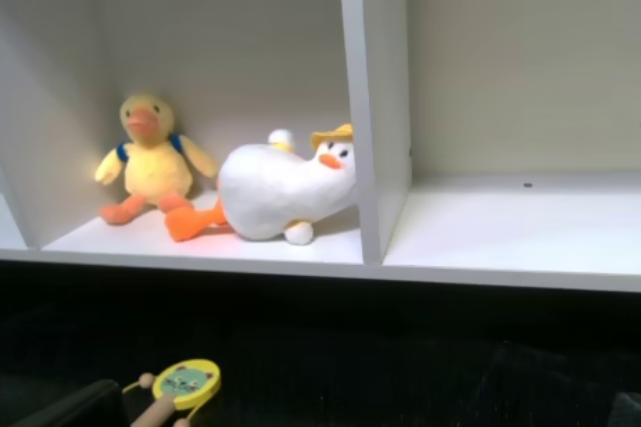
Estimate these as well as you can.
the yellow duck @ column 158, row 179 horizontal offset from tool tip: left 18.9 centimetres
side offset from the gripper to the rattle @ column 186, row 383: left 12.1 centimetres
forward gripper travel left to the rattle @ column 186, row 383: 17.8 centimetres
gripper advance to level with the white goose plush: 25.0 centimetres
